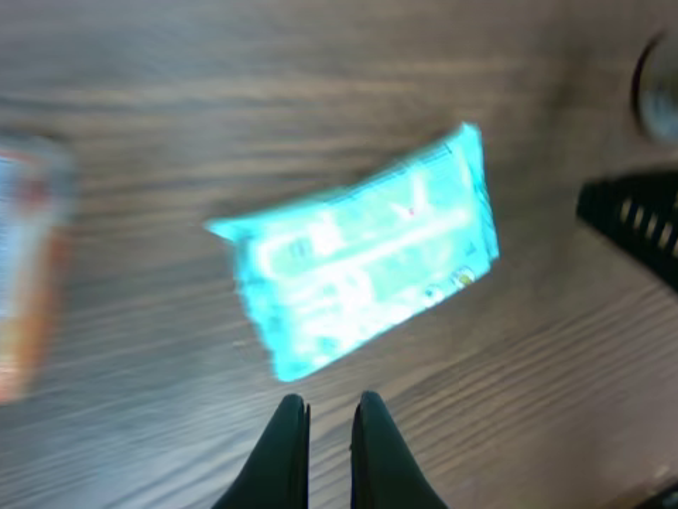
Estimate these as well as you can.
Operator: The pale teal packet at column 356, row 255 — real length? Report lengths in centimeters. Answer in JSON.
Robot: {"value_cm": 13.0}
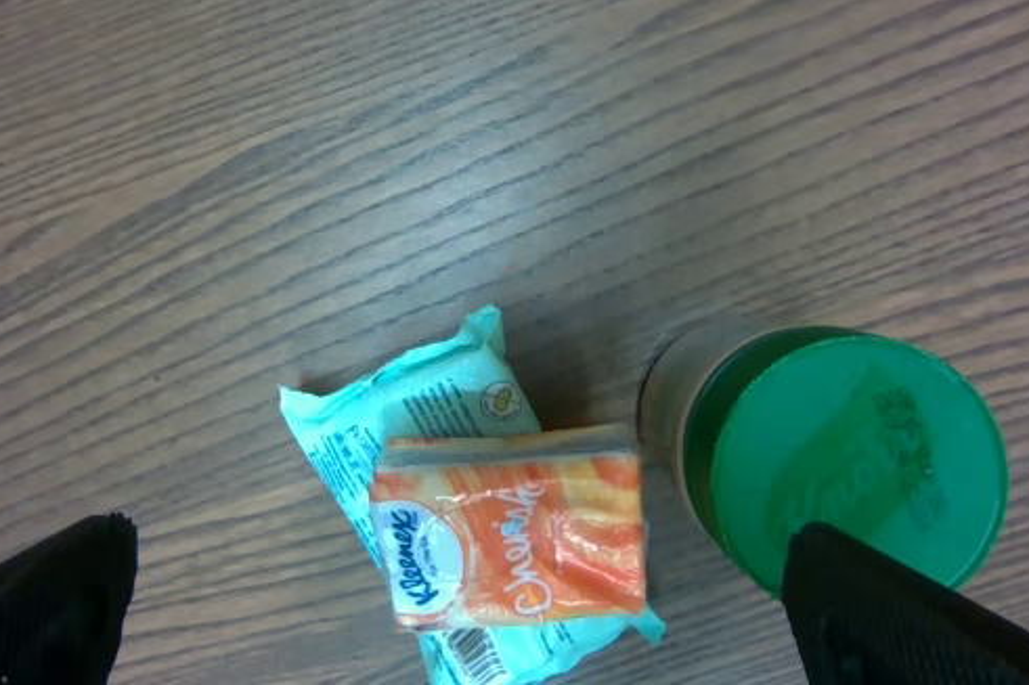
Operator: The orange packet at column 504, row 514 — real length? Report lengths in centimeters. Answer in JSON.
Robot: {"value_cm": 7.3}
